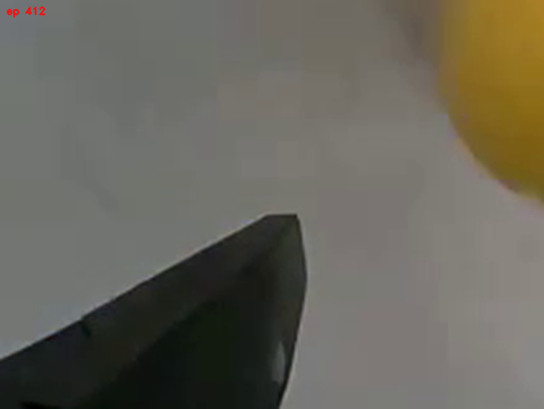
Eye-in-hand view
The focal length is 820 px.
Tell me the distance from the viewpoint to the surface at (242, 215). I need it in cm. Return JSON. {"value_cm": 16.8}
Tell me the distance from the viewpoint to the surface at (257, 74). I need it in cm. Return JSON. {"value_cm": 15.5}
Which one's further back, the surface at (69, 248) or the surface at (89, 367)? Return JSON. {"value": "surface at (69, 248)"}
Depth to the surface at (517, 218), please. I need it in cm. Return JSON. {"value_cm": 17.0}
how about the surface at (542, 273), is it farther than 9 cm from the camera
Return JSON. {"value": true}
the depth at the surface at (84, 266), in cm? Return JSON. {"value_cm": 17.3}
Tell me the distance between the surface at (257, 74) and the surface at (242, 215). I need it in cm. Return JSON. {"value_cm": 3.0}
